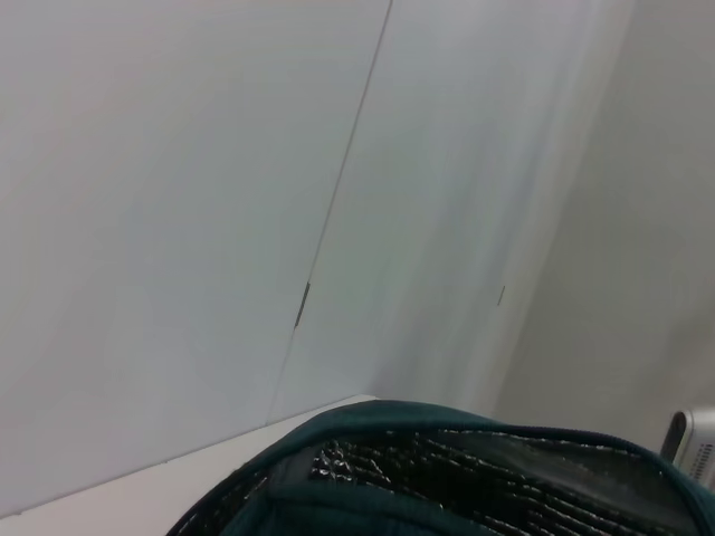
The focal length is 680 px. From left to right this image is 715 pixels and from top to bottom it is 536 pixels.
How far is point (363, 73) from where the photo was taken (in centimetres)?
57.1

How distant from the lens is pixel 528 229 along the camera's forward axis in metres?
1.262

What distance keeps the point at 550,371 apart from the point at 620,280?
0.825ft

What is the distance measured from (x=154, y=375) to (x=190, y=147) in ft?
0.526

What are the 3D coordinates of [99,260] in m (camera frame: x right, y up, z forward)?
(-0.143, 0.006, 0.393)

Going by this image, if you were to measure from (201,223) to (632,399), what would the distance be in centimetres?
126.0

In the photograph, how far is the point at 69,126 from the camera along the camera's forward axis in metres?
0.346

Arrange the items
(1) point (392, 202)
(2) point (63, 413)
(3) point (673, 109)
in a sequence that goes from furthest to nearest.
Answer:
(3) point (673, 109), (1) point (392, 202), (2) point (63, 413)

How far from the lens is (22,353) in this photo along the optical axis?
1.208 ft

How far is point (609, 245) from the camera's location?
1477 millimetres

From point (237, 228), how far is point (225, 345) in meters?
0.099

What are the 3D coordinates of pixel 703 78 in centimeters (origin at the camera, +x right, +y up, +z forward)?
(71.6, 39.1, 139.4)

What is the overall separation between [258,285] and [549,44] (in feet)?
2.148

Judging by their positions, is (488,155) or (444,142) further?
(488,155)

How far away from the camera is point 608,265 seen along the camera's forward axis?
4.846 ft

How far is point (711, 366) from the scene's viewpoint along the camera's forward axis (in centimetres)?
139.5

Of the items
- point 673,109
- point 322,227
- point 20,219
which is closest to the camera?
point 20,219

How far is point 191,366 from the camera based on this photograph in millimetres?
504

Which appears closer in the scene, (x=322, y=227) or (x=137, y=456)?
(x=137, y=456)

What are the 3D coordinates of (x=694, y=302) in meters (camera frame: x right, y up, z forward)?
(0.704, -0.064, 1.406)

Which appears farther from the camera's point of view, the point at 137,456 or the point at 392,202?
the point at 392,202

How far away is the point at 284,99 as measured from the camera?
490 millimetres

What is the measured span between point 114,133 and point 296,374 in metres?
0.341
